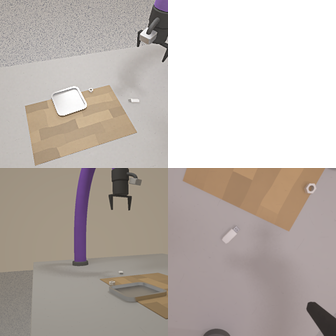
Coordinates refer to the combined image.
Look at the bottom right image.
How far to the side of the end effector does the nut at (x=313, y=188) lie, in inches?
Estimate: 7.1 inches to the right.
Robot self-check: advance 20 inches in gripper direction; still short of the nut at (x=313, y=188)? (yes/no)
No
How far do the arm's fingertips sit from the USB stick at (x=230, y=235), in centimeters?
Something like 26.7 centimeters.
